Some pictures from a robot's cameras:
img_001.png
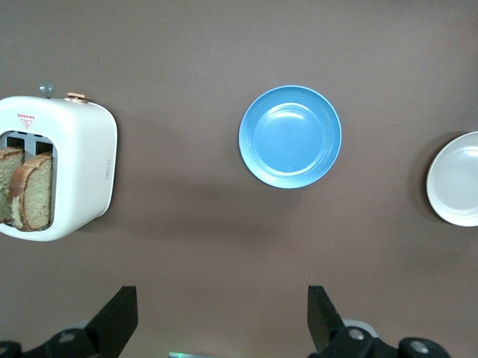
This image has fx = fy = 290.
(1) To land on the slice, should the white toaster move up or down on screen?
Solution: down
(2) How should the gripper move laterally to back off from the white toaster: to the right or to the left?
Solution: right
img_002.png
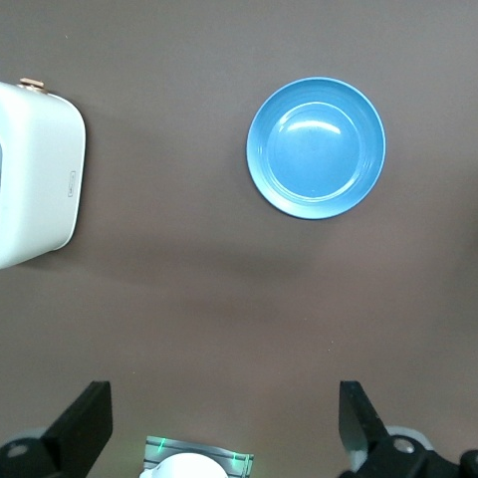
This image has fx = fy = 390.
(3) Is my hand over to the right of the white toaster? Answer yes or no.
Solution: yes
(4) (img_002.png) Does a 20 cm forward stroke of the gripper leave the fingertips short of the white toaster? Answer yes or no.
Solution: yes
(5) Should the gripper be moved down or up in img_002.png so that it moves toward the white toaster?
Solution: up
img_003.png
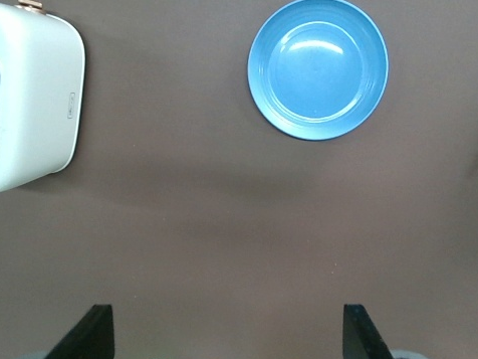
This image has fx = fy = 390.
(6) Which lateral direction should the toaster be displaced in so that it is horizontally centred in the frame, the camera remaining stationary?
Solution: right
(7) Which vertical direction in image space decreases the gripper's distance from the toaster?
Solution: up
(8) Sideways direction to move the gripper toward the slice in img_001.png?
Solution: left
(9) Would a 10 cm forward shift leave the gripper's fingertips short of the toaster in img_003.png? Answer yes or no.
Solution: yes
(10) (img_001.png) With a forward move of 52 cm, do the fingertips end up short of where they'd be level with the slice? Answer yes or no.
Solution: no
